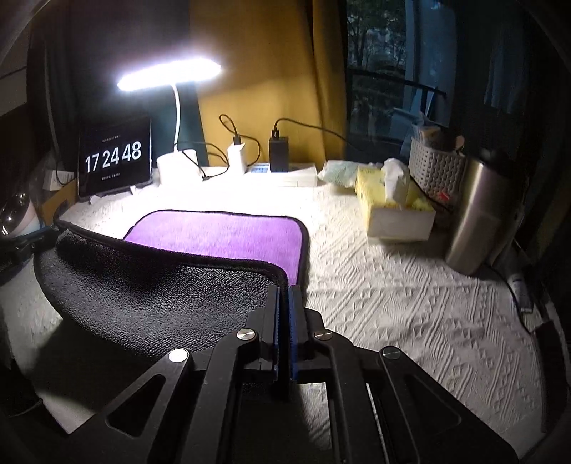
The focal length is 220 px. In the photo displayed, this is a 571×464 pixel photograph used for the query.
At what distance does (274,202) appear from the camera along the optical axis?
392 millimetres

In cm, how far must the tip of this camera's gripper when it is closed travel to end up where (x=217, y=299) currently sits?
4.7

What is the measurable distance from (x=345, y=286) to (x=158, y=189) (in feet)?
1.479

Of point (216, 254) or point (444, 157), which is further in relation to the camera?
point (444, 157)

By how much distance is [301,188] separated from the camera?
0.435 metres

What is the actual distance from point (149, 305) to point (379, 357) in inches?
5.87

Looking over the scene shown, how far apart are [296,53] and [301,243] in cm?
34.2

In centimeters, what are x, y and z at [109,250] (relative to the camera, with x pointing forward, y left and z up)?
(16.2, 16.6, -1.7)

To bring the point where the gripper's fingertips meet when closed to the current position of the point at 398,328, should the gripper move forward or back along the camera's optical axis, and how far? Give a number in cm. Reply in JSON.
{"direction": "forward", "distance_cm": 5.8}

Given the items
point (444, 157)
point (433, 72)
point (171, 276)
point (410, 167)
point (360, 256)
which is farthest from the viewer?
point (433, 72)

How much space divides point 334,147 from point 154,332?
1.558ft

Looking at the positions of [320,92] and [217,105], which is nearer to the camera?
[320,92]

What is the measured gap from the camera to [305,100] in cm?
37.3

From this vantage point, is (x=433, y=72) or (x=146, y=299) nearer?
(x=146, y=299)

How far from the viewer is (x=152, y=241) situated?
0.302 meters

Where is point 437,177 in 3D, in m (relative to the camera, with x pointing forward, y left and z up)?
(0.342, -0.301, 0.108)

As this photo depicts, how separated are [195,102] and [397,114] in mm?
2259

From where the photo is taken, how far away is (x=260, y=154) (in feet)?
1.584

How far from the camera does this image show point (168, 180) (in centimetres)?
43.5

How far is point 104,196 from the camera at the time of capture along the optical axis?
0.439m

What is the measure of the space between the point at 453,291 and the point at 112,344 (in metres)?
0.355

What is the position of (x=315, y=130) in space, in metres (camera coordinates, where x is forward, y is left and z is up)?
(0.420, -0.067, 0.212)

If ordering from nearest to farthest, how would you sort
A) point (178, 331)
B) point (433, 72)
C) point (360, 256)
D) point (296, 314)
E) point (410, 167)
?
point (296, 314) → point (178, 331) → point (360, 256) → point (410, 167) → point (433, 72)

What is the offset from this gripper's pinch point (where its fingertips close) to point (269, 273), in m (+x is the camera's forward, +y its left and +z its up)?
(0.018, 0.010, 0.009)

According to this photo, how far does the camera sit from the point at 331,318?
20.7 cm

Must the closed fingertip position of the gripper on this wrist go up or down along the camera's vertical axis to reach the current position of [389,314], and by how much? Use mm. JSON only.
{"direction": "down", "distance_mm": 51}

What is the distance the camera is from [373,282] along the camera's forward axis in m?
0.241
